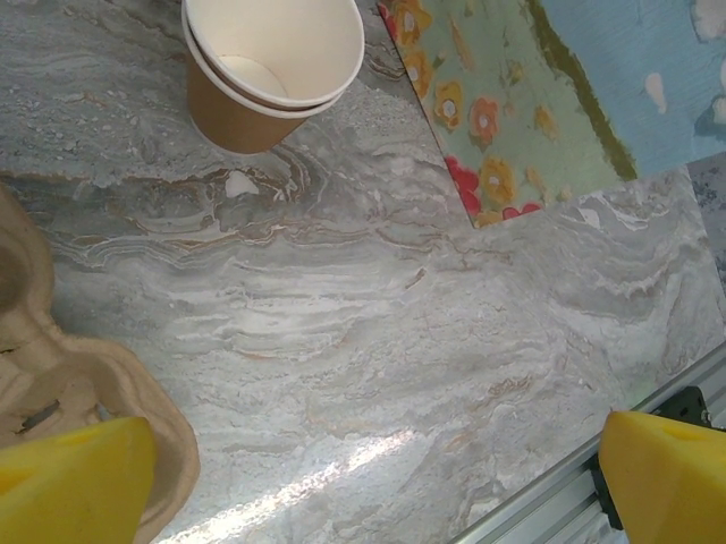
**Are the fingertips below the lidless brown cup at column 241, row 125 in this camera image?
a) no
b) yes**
b

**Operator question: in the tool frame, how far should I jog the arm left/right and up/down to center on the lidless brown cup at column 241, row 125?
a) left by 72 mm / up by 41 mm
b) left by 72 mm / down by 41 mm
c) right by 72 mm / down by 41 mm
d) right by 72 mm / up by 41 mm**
a

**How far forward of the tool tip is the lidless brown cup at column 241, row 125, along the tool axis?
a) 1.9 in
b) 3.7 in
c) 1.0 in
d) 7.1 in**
d

